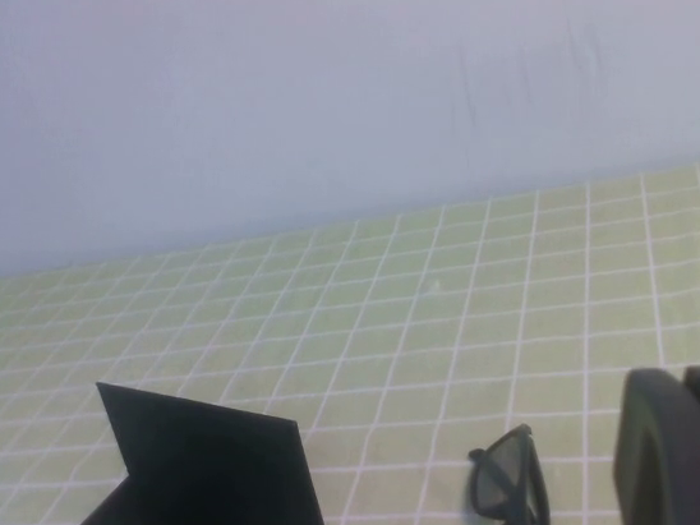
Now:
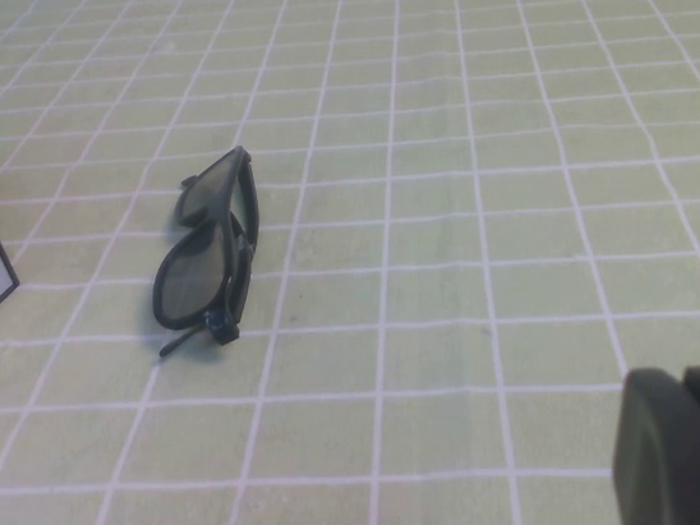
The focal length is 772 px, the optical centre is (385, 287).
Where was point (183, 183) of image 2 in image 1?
[470, 455]
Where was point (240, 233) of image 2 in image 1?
[534, 523]
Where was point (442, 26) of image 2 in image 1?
[699, 252]
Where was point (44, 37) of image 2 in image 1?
[326, 277]
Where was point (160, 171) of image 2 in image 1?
[447, 437]
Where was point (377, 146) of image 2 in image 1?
hidden
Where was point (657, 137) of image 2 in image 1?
out of view
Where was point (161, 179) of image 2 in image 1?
[449, 447]
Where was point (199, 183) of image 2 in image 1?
[489, 462]
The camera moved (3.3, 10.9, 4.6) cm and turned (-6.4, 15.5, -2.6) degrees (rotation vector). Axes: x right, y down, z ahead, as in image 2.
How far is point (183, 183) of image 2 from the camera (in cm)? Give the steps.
In image 1: (470, 455)
Lens distortion: small
Without the rotation = (470, 455) rotated by (6.4, -15.5, 2.6) degrees = (254, 366)
Disparity in y = 366 - 183 = 183 px
Pixels from centre = 366 - 287 = 79 px
Depth = (focal length * move down - pixels from centre * move ahead) / disparity = (772 * 10.9 - 79 * 4.6) / 183 = (8414.8 - 363.4) / 183 = 8051.4 / 183 = 44.0 cm
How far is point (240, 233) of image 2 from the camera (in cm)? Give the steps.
In image 1: (534, 523)
Lens distortion: small
Without the rotation = (534, 523) rotated by (6.4, -15.5, 2.6) degrees = (313, 430)
Disparity in y = 430 - 233 = 197 px
Pixels from centre = 430 - 287 = 143 px
Depth = (focal length * move down - pixels from centre * move ahead) / disparity = (772 * 10.9 - 143 * 4.6) / 197 = (8414.8 - 657.8) / 197 = 7757 / 197 = 39.4 cm
